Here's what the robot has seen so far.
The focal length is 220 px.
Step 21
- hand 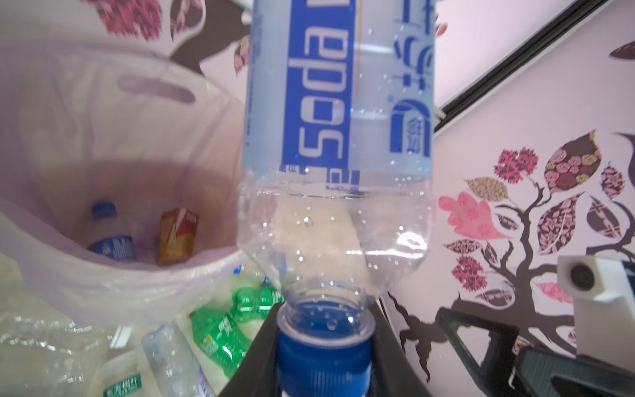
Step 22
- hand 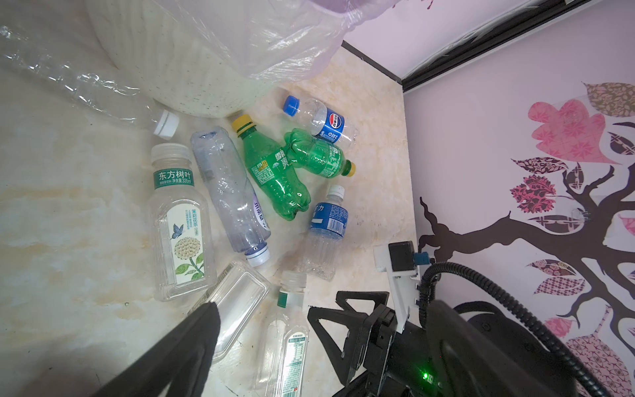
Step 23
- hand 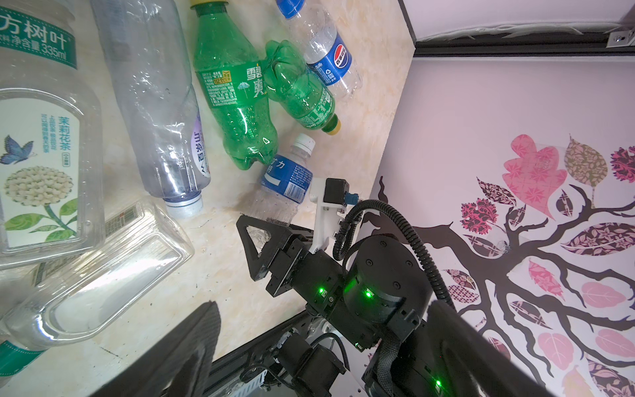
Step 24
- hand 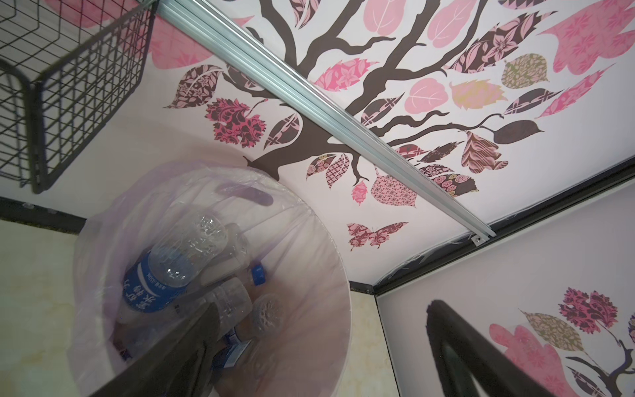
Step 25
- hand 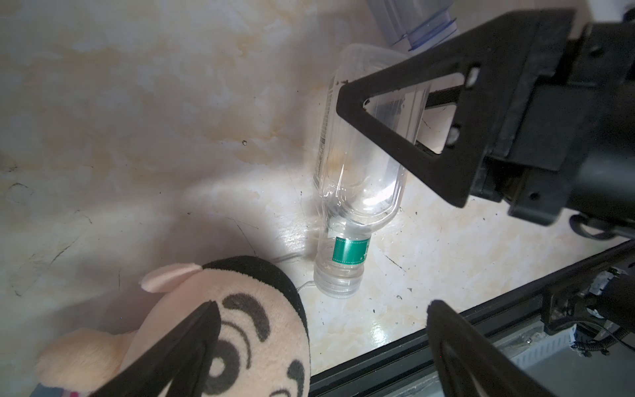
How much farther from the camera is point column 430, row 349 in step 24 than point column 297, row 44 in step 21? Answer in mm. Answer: 607 mm
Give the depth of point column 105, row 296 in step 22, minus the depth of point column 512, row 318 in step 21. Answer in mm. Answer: -293 mm
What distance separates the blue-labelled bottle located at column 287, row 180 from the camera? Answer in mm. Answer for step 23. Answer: 301 mm
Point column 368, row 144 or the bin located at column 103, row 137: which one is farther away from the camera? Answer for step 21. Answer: The bin located at column 103, row 137
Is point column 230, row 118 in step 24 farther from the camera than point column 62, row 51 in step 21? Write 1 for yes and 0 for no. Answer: 1
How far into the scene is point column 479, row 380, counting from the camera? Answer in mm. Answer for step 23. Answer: 64 mm
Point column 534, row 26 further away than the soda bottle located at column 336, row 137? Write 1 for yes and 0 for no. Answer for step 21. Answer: 1
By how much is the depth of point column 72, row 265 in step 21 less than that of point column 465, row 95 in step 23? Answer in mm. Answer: 451 mm
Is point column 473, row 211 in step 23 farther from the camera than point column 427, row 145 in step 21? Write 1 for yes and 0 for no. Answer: 1
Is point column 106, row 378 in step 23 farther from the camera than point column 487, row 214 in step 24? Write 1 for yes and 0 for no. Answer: 0
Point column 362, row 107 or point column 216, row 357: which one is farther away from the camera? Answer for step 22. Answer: Point column 362, row 107
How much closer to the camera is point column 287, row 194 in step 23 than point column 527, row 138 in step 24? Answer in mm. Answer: 118 mm
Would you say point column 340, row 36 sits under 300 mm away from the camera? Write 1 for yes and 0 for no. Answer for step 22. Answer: 1
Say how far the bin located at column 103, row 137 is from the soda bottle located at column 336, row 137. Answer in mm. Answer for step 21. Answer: 392 mm
